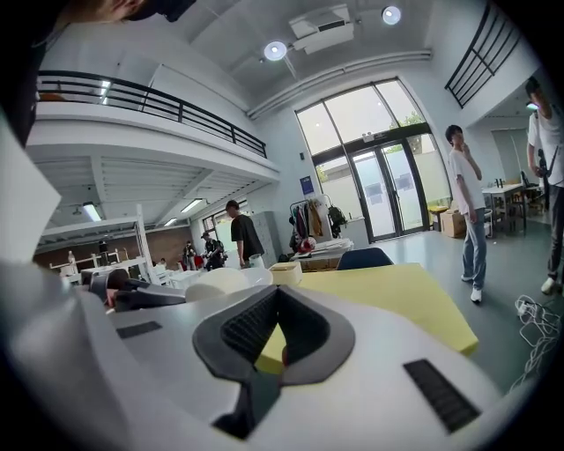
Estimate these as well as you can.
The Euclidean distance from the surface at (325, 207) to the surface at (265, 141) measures 289 cm.
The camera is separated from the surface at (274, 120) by 367 cm.
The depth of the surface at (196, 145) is 169 cm.
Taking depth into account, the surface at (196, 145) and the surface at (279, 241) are 320 cm apart.
